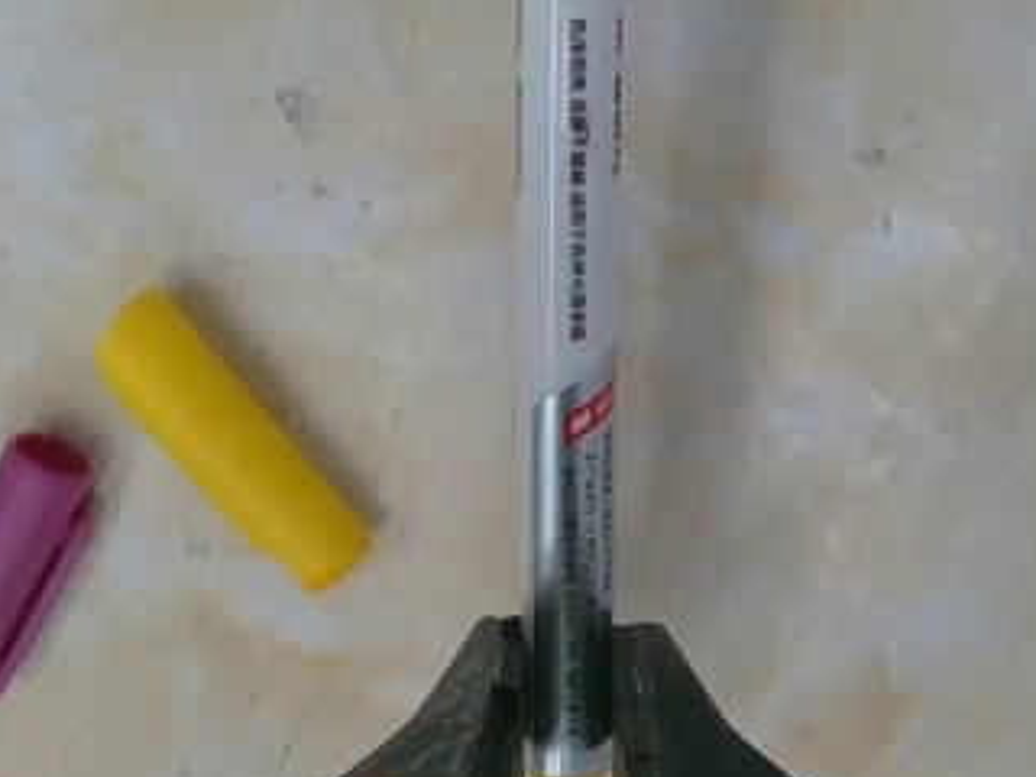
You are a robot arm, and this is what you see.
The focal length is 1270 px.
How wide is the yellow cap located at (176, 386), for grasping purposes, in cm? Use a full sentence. In reality, the yellow cap located at (176, 386) is 1.2 centimetres wide.
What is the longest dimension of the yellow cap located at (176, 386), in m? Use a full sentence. Lengthwise, the yellow cap located at (176, 386) comes in at around 0.041 metres.
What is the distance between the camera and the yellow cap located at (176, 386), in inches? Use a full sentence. The range from the camera to the yellow cap located at (176, 386) is 6.0 inches.
